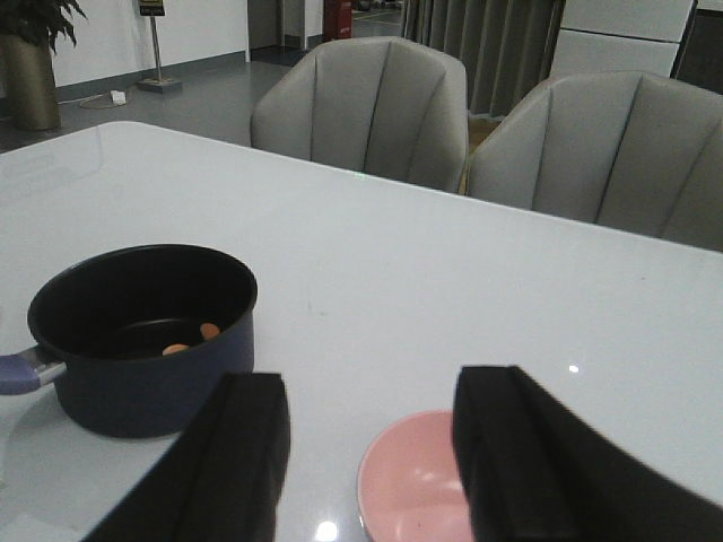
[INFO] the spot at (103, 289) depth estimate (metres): 0.502
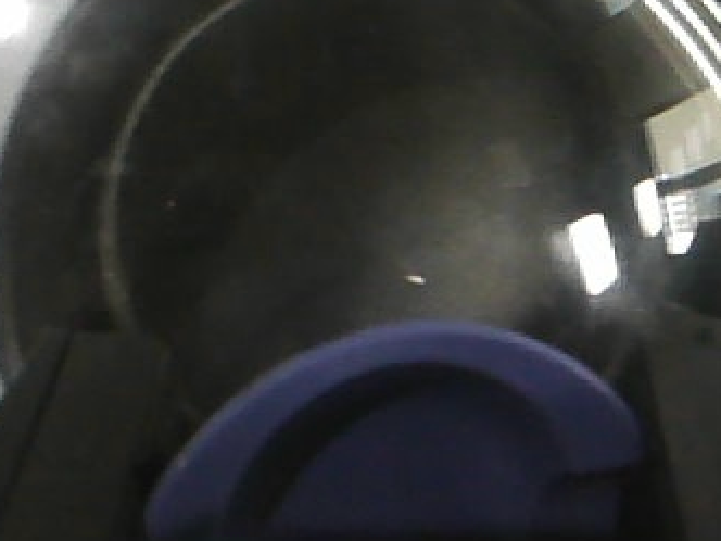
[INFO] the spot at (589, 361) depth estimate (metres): 0.256
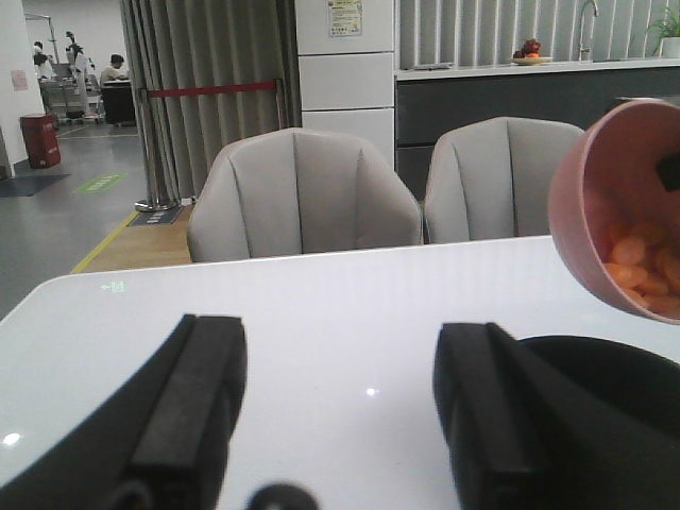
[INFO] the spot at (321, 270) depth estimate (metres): 0.832
